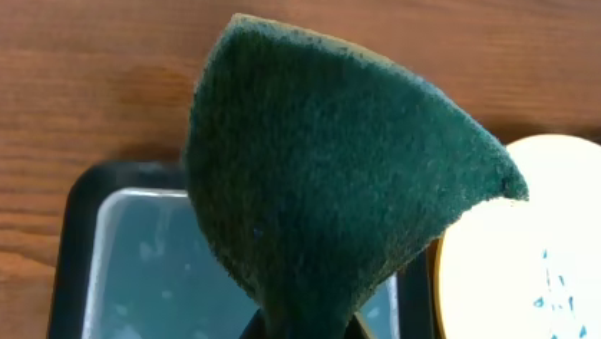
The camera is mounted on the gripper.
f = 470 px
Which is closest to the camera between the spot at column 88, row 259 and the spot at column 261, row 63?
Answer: The spot at column 261, row 63
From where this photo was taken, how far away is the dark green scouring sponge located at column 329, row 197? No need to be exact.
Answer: 3 in
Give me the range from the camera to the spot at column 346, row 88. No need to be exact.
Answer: 3 in
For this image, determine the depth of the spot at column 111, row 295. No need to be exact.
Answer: 10 in
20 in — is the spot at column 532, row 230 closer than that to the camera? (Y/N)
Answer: Y
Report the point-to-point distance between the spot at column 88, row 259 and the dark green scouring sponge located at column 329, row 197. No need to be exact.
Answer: 8 in
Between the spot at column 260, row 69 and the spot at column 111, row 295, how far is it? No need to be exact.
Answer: 8 in
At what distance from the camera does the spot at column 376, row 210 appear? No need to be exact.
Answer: 3 in
